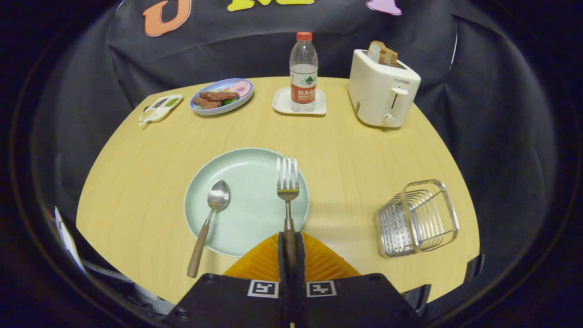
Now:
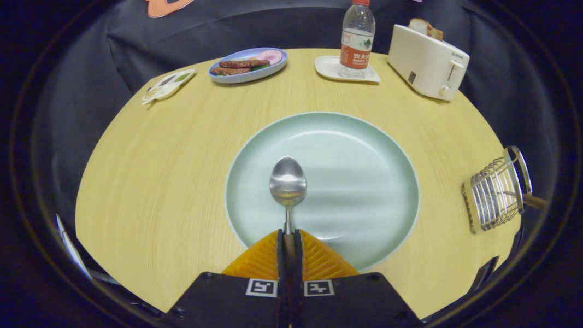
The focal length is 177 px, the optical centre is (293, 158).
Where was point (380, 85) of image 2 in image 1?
[325, 117]
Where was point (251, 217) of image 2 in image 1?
[198, 216]
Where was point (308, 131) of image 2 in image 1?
[244, 162]
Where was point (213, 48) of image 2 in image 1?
[201, 72]
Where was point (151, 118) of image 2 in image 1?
[146, 137]
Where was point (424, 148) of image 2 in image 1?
[342, 177]
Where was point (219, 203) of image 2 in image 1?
[183, 206]
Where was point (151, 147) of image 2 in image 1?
[145, 163]
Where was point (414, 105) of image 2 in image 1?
[352, 135]
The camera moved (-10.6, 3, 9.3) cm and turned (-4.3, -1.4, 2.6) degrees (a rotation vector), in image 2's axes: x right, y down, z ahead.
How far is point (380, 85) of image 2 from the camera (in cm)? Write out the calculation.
In image 1: (325, 117)
Lens distortion: too large to triangulate
Estimated depth: about 32.5 cm
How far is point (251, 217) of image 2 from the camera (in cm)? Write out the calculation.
In image 1: (198, 216)
Lens distortion: too large to triangulate
Estimated depth: about 16.9 cm
